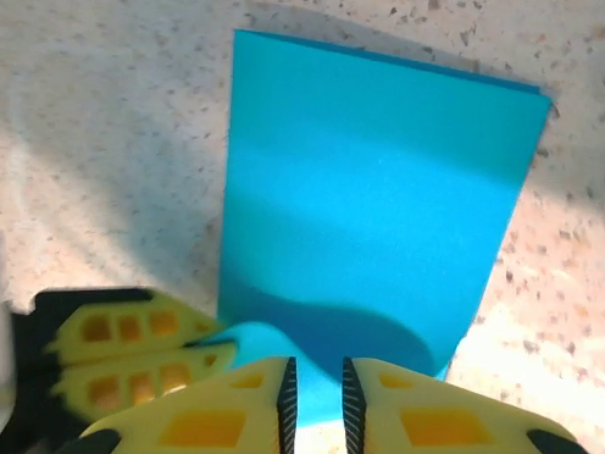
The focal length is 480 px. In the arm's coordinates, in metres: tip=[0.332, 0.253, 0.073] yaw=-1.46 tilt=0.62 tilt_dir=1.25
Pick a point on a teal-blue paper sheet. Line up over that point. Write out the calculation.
Teal-blue paper sheet: pixel (377, 167)
Where the gripper would land: (432, 278)
Offset right in the image ~ -0.018 m
Offset up in the image ~ 0.032 m
Image right, in the arm's axes = (cos(yaw), sin(yaw)) = (cos(-1.46), sin(-1.46)) = (0.111, -0.994)
Image up, in the arm's axes = (-sin(yaw), cos(yaw)) = (0.994, 0.111)
Move = offset right * image right + offset up * image up = -0.018 * (0.111, -0.994) + 0.032 * (0.994, 0.111) = (0.030, 0.021) m
New position = tip + move = (0.332, 0.253) + (0.030, 0.021) = (0.362, 0.274) m
Distance to move = sqrt(0.030**2 + 0.021**2) = 0.037 m
Lined up to begin with (within 0.02 m)? 0.037 >= 0.02, so no
